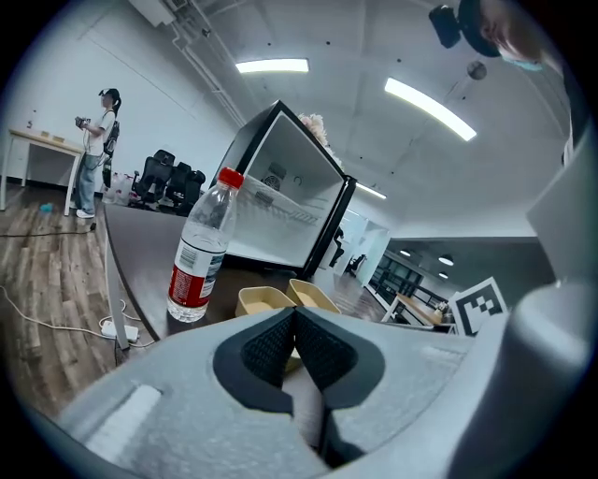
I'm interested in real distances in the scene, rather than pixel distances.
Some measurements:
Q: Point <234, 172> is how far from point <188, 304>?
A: roughly 0.186 m
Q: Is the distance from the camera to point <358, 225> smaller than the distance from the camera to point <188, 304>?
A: nope
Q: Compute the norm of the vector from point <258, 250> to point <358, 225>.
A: roughly 4.900 m
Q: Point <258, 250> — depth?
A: roughly 0.522 m
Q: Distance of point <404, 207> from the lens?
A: roughly 4.424 m
